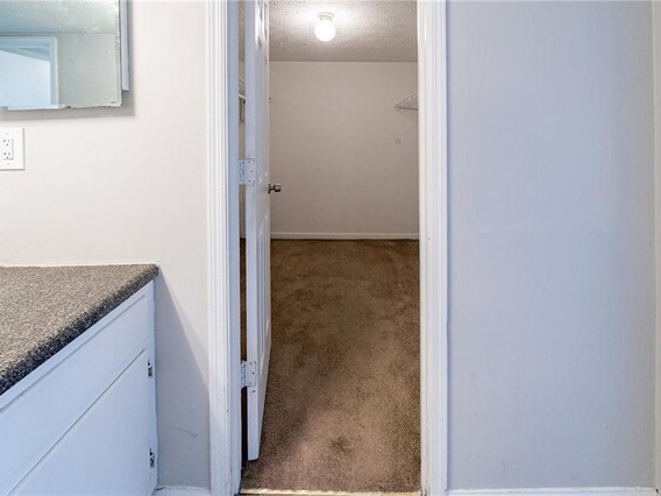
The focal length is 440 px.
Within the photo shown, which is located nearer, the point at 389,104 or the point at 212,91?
the point at 212,91

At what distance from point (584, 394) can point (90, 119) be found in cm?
166

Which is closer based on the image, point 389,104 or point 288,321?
point 288,321

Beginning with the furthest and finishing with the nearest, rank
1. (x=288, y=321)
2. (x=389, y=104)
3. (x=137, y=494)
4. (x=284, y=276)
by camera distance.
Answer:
(x=389, y=104) > (x=284, y=276) > (x=288, y=321) > (x=137, y=494)

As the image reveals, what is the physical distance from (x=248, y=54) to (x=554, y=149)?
3.28ft

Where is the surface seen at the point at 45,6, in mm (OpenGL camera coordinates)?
(-789, 671, -1258)

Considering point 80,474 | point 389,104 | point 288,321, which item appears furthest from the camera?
point 389,104

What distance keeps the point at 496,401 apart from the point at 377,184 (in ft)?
13.5

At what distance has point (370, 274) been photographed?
3679mm

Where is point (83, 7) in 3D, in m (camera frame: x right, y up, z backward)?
(-0.68, 0.67, -1.25)

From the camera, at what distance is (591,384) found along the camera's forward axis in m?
1.30

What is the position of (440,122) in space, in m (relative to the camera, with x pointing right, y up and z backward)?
(0.32, 0.36, -1.26)

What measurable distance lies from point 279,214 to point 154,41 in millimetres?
3982

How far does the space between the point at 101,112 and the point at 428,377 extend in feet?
4.02

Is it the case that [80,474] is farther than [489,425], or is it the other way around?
[489,425]

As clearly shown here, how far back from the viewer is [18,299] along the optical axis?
37.9 inches

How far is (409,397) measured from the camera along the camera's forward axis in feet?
6.35

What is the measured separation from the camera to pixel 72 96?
4.16 ft

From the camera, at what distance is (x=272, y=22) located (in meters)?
3.90

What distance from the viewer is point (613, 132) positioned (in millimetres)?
1264

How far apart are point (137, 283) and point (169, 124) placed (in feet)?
1.53

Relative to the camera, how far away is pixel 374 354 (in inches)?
92.1

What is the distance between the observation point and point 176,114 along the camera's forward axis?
128cm
